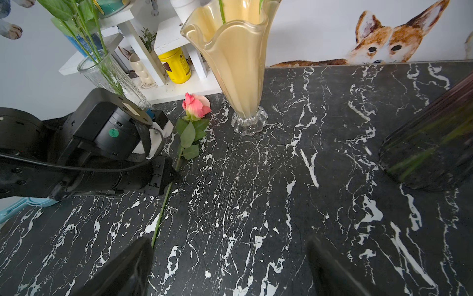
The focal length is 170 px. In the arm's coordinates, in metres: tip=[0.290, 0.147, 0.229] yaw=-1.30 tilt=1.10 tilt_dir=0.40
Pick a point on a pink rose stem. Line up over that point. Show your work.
Pink rose stem: pixel (178, 162)
Going straight down, the gripper lands at: (263, 265)
Offset right in the image ≈ -0.187 m
Offset up in the image ≈ 0.199 m
Image right, in the arm's axes = (cos(yaw), sin(yaw)) = (cos(-1.30), sin(-1.30)) = (0.267, -0.964)
Image up, in the arm's axes = (-sin(yaw), cos(yaw)) = (0.964, 0.267)
Move = offset right × image right + offset up × image up = -0.187 × (0.267, -0.964) + 0.199 × (0.964, 0.267) = (0.142, 0.233) m
Target = tip + move = (0.290, 0.147) + (0.142, 0.233) = (0.432, 0.380) m
Length of the move = √(0.142² + 0.233²) = 0.273 m
Lined up to begin with (within 0.02 m)? 0.273 ≥ 0.02, so no
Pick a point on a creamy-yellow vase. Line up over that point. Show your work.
Creamy-yellow vase: pixel (230, 43)
Going straight down, the gripper lands at: (263, 265)
Offset right in the image ≈ 0.000 m
Offset up in the image ≈ 0.226 m
Image right, in the arm's axes = (cos(yaw), sin(yaw)) = (cos(-1.30), sin(-1.30)) = (0.267, -0.964)
Image up, in the arm's axes = (-sin(yaw), cos(yaw)) = (0.964, 0.267)
Move = offset right × image right + offset up × image up = 0.000 × (0.267, -0.964) + 0.226 × (0.964, 0.267) = (0.218, 0.060) m
Target = tip + move = (0.290, 0.147) + (0.218, 0.060) = (0.508, 0.207) m
Length of the move = √(0.218² + 0.060²) = 0.226 m
Lined up to begin with (within 0.02 m)? 0.226 ≥ 0.02, so no
